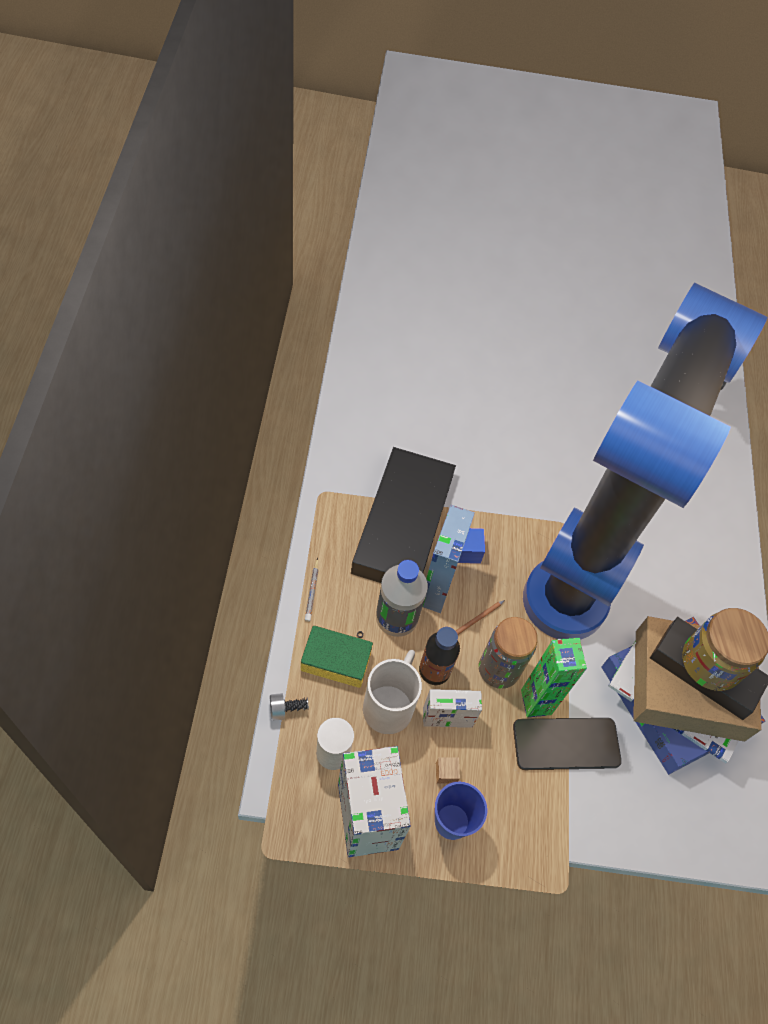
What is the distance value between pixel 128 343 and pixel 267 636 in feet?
4.01

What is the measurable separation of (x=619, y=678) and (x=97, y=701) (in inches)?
29.65

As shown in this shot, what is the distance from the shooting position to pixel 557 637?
146.3 centimetres

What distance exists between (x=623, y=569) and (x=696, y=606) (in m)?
0.28

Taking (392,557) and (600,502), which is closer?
(600,502)

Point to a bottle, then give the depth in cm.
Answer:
(401, 599), 134.7 cm

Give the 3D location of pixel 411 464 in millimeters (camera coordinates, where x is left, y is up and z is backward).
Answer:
(-46, 79, -1561)

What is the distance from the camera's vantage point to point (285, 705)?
135.5 cm

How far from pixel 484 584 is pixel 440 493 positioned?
0.540ft

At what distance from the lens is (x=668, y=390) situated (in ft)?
3.55

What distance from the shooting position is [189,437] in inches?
66.18

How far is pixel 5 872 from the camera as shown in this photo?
1998 millimetres

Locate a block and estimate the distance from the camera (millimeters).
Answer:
(473,547), 1493 millimeters

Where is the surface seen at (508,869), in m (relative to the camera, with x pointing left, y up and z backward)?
(-0.171, -0.491, -1.293)

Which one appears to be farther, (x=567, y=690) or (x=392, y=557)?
(x=392, y=557)

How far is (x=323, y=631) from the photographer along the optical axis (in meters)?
1.40

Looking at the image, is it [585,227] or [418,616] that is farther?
[585,227]

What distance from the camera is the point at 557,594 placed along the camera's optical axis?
56.09 inches

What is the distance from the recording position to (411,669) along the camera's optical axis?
131.7 cm
